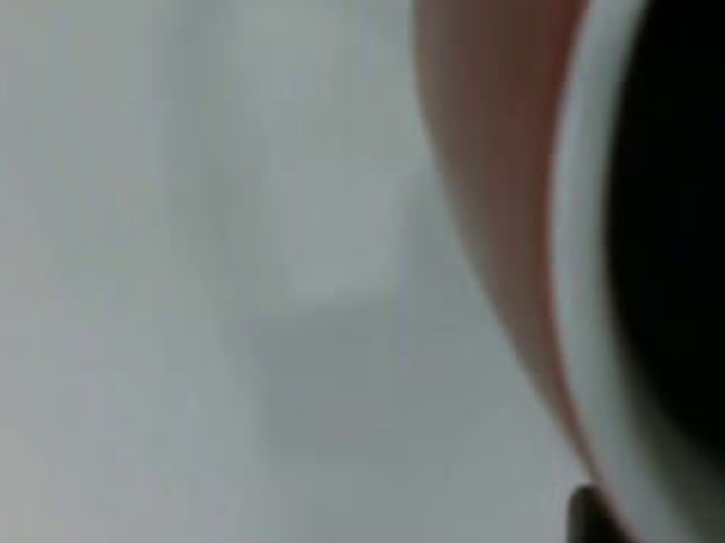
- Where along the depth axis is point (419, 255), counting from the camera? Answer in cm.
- It's roughly 19.1 centimetres from the lens.
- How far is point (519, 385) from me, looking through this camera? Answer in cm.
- 19.7 centimetres.
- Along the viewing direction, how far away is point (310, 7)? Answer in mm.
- It's about 179 millimetres away.
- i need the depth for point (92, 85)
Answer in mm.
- Looks like 183 millimetres.
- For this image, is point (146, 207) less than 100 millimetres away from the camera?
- No.
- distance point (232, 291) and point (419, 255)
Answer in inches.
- About 1.0 inches, straight-line.
